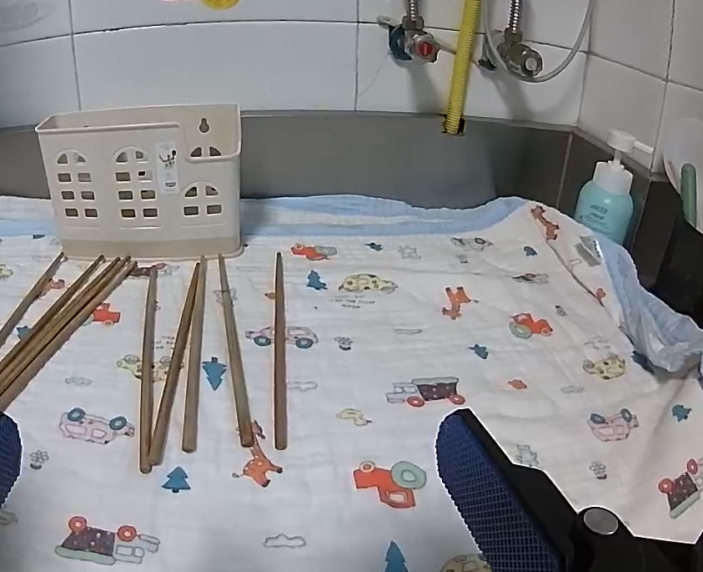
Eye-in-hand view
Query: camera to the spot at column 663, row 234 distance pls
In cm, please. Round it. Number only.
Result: 49
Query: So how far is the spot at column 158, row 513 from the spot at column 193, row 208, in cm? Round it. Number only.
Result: 30
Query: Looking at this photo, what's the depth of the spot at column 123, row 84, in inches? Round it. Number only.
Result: 20
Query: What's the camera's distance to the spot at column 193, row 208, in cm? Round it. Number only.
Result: 47
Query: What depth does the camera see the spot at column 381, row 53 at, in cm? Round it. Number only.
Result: 56
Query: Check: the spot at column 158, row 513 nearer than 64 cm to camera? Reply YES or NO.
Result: YES
